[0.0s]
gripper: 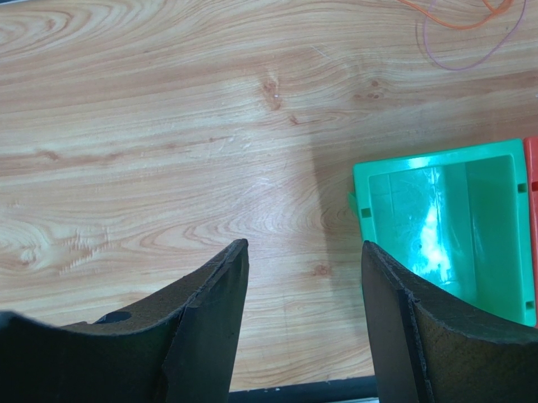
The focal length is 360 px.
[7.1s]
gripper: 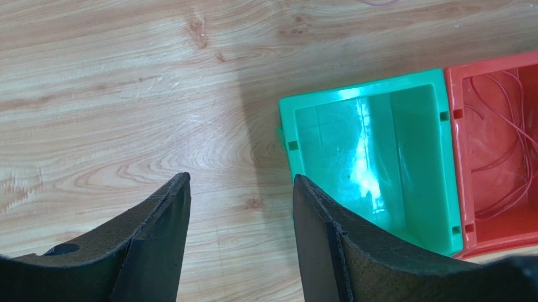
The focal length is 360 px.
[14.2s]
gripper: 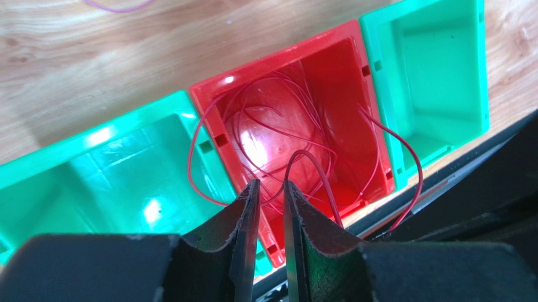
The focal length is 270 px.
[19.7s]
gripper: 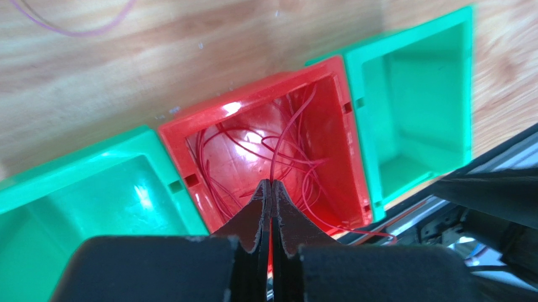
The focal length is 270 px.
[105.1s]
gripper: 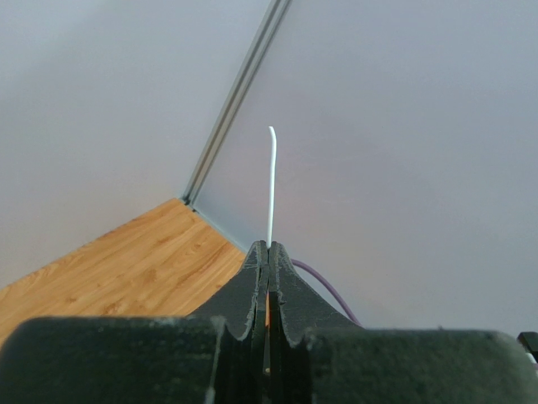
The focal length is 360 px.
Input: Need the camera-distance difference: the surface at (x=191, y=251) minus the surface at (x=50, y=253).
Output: 20.6cm.
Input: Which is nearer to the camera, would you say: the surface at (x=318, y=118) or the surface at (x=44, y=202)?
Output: The surface at (x=44, y=202).
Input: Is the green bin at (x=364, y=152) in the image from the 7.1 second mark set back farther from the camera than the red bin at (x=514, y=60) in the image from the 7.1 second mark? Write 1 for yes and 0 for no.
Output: 1
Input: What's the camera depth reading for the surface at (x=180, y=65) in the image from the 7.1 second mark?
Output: 32.1cm.
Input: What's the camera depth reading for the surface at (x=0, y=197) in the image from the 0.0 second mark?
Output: 36.7cm.
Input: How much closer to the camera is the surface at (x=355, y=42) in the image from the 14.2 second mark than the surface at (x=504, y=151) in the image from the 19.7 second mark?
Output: 25.2cm.
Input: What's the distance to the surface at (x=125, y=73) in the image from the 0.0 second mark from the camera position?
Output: 33.8cm.
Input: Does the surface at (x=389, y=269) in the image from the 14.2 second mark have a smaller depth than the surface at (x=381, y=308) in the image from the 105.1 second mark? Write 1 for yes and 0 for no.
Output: 1
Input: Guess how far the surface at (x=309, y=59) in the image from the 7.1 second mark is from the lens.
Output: 32.9cm.
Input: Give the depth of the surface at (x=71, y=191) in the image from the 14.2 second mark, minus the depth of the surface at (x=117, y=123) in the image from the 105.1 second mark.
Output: -39.2cm.
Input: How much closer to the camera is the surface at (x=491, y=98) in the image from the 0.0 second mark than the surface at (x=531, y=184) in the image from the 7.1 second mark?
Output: 5.3cm.
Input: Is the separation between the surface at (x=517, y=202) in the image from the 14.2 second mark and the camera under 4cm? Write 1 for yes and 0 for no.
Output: 0
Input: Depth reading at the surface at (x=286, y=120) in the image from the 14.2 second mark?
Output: 26.1cm.
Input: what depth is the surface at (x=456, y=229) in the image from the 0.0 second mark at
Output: 32.3cm.
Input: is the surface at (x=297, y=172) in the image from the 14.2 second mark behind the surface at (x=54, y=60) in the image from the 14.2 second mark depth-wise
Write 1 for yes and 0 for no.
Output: 1
